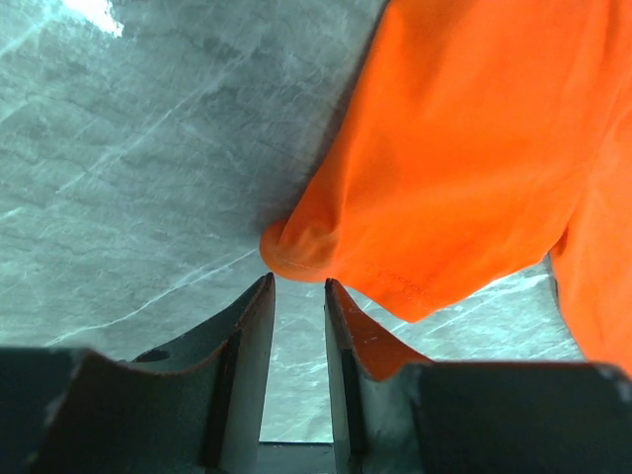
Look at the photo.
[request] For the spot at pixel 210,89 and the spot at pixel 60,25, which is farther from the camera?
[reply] The spot at pixel 210,89.
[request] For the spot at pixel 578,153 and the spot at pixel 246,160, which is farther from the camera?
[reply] The spot at pixel 578,153.
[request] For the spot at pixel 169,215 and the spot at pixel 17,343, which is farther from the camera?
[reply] The spot at pixel 17,343.
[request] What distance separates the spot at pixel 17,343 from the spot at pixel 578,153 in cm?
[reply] 26.8cm.
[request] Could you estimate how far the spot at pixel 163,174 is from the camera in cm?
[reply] 13.7cm.
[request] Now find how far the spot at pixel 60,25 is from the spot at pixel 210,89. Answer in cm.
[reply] 4.1cm.
